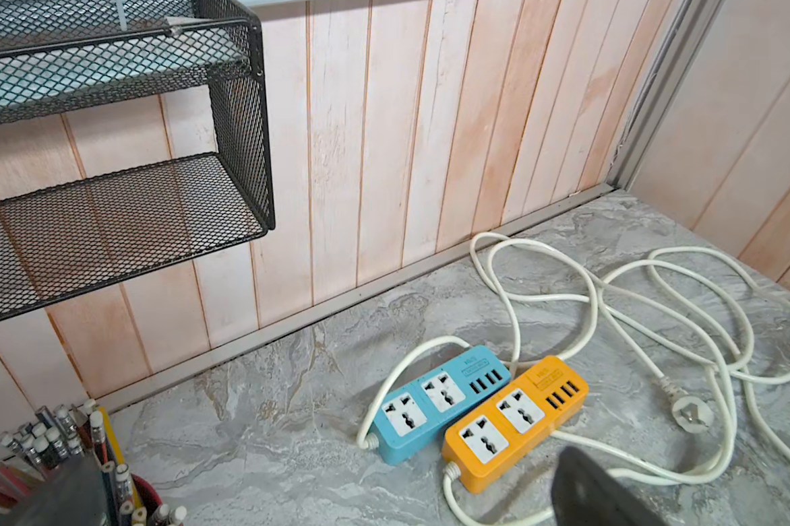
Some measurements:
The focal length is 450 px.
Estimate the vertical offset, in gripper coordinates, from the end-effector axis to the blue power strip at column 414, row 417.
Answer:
278 millimetres down.
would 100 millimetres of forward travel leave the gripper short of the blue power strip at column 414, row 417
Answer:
Yes.
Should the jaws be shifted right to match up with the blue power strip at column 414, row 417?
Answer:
Yes.
